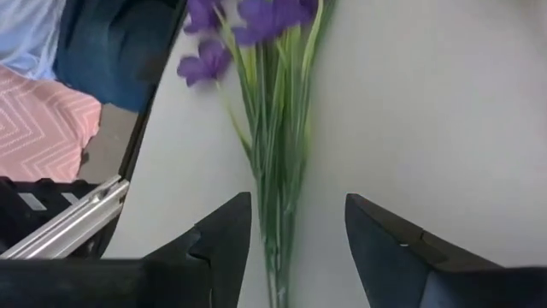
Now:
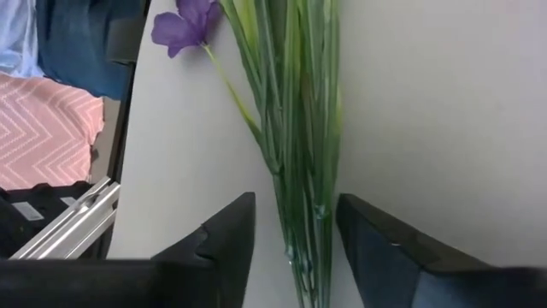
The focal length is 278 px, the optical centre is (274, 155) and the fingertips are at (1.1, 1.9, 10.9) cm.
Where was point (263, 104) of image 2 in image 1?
[255, 130]
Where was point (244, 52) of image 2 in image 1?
[245, 91]
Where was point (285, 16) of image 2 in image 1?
[278, 70]
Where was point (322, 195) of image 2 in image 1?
[290, 196]
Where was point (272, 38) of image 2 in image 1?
[265, 84]
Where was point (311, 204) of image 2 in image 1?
[282, 203]
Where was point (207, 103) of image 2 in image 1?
[211, 124]
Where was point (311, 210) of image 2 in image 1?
[282, 207]
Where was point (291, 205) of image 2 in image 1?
[267, 203]
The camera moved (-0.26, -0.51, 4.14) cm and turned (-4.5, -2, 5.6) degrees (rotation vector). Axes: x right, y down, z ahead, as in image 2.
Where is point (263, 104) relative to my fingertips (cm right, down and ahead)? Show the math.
Same point in image 1: (255, 130)
Lens distortion: small
With the camera's turn undone = (255, 130) rotated by (4.5, 2, -5.6) degrees = (261, 109)
Parallax in y = 109 - 104 = 5 px, too small to triangulate
Depth ≈ 11.4 cm
Right of the camera = (x - centre x) × depth / focal length = (263 - 274) × 11.4 / 278 = -0.5 cm
Down from the camera = (y - centre y) × depth / focal length = (104 - 155) × 11.4 / 278 = -2.1 cm
Offset = (right, down, depth) - fingertips = (-0.5, -2.1, 11.4) - (1.1, 1.9, 10.9) = (-1.6, -4.0, 0.5) cm
Would closing now pinch that exact spot? no
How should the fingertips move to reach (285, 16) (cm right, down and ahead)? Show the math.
Same point in image 1: (278, 70)
Lens distortion: small
With the camera's turn undone = (278, 70) rotated by (4.5, 2, -5.6) degrees = (278, 45)
Parallax in y = 45 - 16 = 29 px
Pixels from centre = 45 - 155 = -110 px
Depth = (focal length × move down - pixels from centre × move ahead) / parallax = (278 × (-0.51) - (-110) × 4.14) / 29 = (-141.78 - (-455.4)) / 29 = 313.62 / 29 = 10.8 cm
Right of the camera = (x - centre x) × depth / focal length = (285 - 274) × 10.8 / 278 = 0.4 cm
Down from the camera = (y - centre y) × depth / focal length = (16 - 155) × 10.8 / 278 = -5.4 cm
Offset = (right, down, depth) - fingertips = (0.4, -5.4, 10.8) - (1.1, 1.9, 10.9) = (-0.7, -7.3, -0.1) cm
Would closing now pinch that exact spot? no
